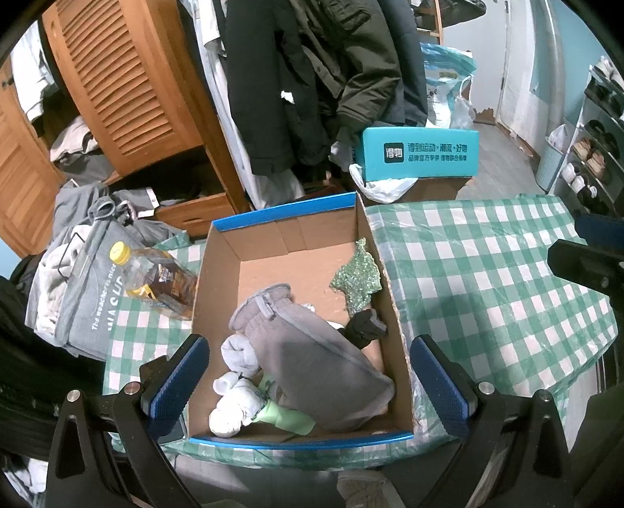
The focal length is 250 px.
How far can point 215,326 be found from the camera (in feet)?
1.001

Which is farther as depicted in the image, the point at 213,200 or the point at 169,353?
the point at 213,200

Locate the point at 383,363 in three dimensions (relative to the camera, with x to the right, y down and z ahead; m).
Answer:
(0.096, 0.145, 0.291)

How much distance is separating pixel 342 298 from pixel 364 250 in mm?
105

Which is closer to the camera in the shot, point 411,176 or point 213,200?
point 411,176

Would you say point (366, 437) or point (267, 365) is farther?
point (267, 365)

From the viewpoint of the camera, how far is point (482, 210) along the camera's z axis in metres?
0.414

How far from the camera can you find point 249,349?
0.289m

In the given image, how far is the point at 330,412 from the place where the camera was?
0.235 meters

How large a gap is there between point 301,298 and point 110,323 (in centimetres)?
45.8

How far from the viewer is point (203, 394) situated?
0.233m

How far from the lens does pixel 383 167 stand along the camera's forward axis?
1.833 ft

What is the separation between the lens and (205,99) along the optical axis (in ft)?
1.954

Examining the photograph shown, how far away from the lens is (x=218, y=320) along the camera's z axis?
31.8 cm

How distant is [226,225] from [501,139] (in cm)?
193.5

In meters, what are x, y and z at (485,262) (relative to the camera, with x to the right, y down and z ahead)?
(0.322, 0.012, 0.368)

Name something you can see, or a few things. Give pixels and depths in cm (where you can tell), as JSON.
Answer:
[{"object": "teal box", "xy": [420, 155], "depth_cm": 53.8}, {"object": "large grey glove", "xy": [310, 355], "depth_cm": 25.6}, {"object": "yellow-capped bottle", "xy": [157, 277], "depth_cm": 28.9}, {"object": "glittery green cloth", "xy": [356, 281], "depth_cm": 30.5}, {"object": "grey cloth bag", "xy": [87, 303]}, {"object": "blue-rimmed cardboard box", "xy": [294, 235], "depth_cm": 39.4}]

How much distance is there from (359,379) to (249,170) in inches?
25.09
